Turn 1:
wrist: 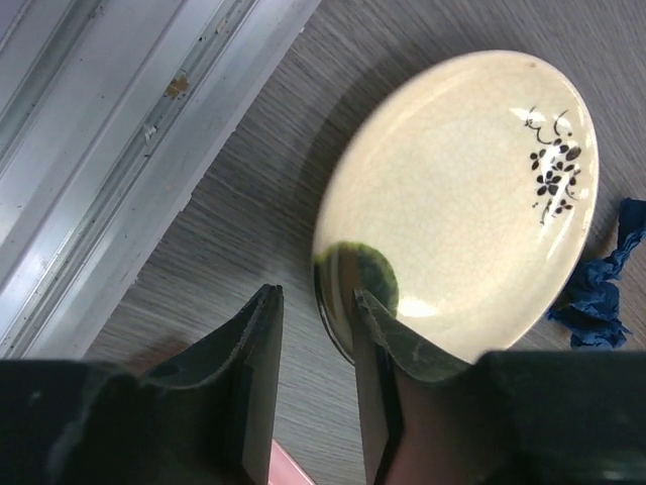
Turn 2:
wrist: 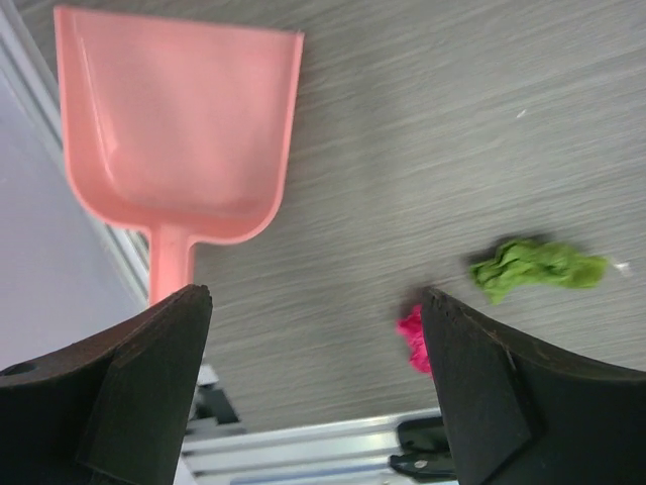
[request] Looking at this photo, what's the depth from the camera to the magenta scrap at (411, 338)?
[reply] approximately 27.9 centimeters
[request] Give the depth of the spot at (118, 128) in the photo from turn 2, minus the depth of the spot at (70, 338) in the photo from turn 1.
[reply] 11.2 centimeters
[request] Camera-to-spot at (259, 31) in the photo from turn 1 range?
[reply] approximately 13.8 centimeters
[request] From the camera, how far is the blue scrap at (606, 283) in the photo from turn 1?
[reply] approximately 22.8 centimeters
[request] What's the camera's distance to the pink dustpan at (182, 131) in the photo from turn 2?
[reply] approximately 25.5 centimeters
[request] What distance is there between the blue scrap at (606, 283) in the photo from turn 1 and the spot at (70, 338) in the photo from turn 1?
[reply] approximately 27.3 centimeters
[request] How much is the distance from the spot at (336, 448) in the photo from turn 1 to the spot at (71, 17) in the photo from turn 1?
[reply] approximately 22.7 centimeters
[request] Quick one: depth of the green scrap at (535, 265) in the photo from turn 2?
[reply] approximately 24.6 centimeters
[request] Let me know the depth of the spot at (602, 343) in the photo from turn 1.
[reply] approximately 22.3 centimeters
